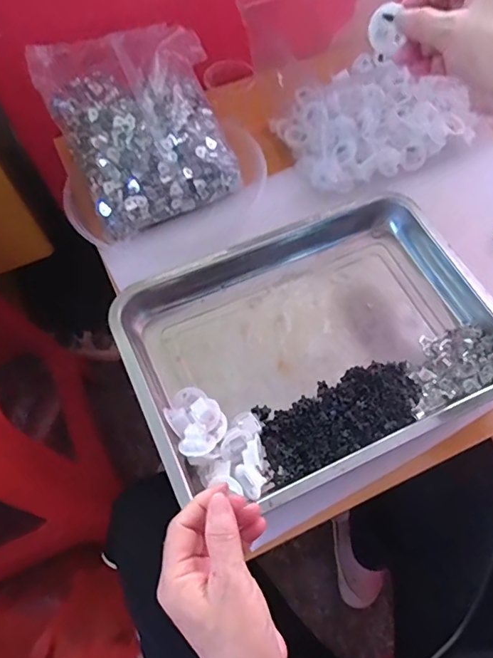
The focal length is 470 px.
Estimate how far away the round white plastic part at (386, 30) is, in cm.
40.8
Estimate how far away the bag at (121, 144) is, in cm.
57.4
